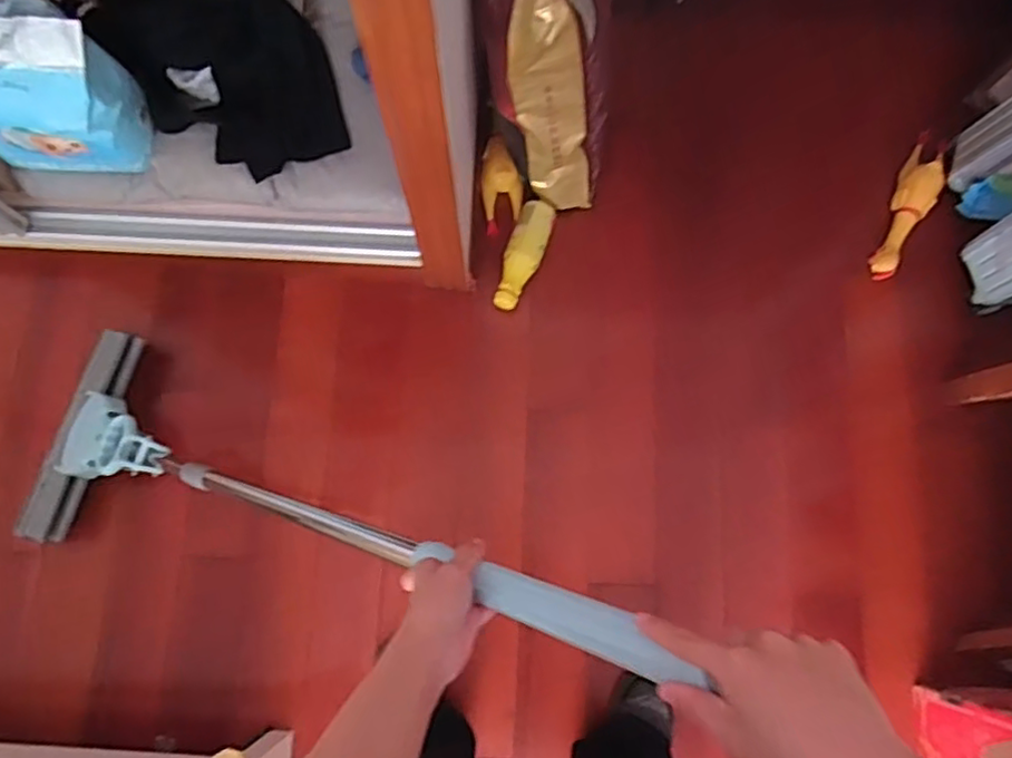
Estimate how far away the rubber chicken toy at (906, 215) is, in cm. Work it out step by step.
Endpoints: (942, 144), (878, 280)
Actual size ~ 30.3 cm
Size in pixels = sqrt((942 - 878)**2 + (280 - 144)**2) = 150 px
Focal length ~ 700 px
Depth = focal length * actual size / size in pixels = 700 * 30.3 / 150 = 141.4 cm
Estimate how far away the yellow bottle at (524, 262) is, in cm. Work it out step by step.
Endpoints: (544, 201), (501, 310)
Actual size ~ 22.7 cm
Size in pixels = sqrt((544 - 501)**2 + (310 - 201)**2) = 117 px
Depth = focal length * actual size / size in pixels = 700 * 22.7 / 117 = 135.8 cm
